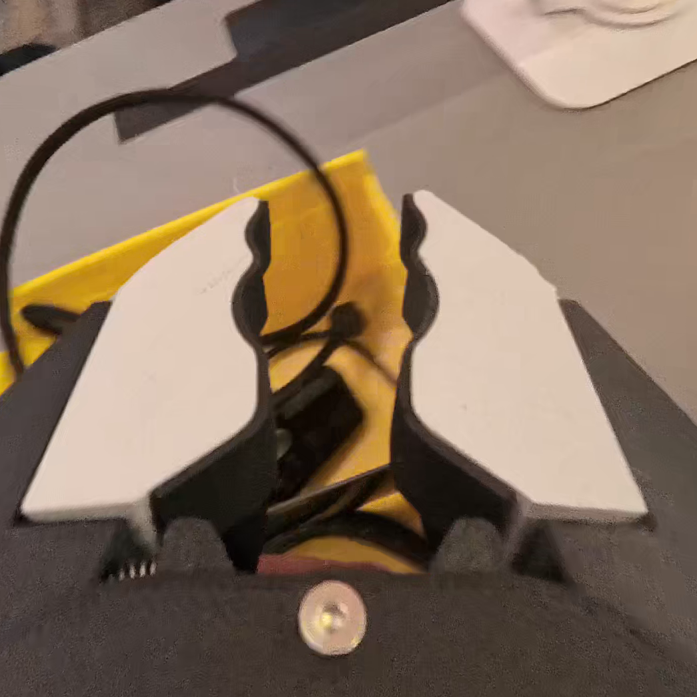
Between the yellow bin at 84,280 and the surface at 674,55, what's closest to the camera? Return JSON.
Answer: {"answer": "yellow bin at 84,280"}
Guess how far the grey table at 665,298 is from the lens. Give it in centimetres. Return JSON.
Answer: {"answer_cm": 30.9}
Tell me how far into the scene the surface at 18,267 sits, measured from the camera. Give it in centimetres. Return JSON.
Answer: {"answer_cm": 42.9}
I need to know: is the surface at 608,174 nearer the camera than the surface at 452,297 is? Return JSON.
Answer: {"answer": false}
